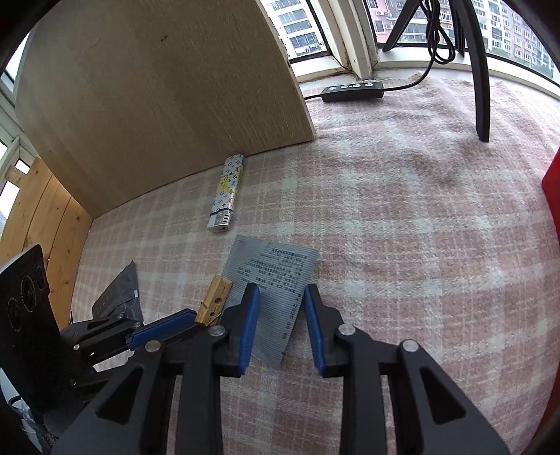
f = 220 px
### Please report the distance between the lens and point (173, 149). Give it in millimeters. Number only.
209

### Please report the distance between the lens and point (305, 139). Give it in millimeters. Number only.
181

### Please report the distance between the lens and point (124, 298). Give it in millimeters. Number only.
191

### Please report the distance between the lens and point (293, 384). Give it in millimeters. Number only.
106

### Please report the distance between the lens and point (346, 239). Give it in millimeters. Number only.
133

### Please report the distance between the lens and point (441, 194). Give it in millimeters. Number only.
116

